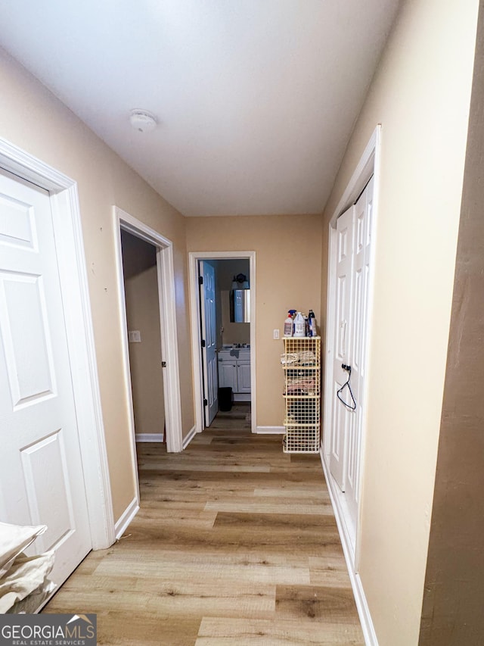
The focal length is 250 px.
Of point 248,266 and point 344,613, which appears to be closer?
point 344,613

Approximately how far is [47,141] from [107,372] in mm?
1188

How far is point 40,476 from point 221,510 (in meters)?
1.19

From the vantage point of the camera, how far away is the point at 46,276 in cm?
125

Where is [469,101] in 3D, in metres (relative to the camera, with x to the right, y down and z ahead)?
(0.45, -0.44, 0.50)

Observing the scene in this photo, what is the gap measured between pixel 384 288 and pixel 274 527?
1667 millimetres

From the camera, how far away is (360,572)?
1.22 m

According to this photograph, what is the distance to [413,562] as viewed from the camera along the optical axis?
72 centimetres

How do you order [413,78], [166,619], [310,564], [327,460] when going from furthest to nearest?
[327,460] > [310,564] > [166,619] > [413,78]

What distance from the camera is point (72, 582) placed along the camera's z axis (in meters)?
1.34

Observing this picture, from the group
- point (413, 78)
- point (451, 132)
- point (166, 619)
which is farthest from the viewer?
point (166, 619)

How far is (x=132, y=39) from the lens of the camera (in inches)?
35.9

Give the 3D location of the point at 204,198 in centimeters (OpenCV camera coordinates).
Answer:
(-34, -114, 230)

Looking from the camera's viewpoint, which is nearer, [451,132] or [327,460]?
[451,132]

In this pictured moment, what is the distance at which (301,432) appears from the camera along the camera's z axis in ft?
8.46

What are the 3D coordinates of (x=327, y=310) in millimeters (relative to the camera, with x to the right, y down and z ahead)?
(763, -108, 2238)

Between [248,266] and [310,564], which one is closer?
[310,564]

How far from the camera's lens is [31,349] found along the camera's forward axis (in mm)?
1177

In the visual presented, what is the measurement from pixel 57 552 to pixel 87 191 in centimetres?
191

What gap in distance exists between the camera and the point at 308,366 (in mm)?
2459

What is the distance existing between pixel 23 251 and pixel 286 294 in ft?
7.28

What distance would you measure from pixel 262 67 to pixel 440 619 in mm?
1919

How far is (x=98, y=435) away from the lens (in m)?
1.44
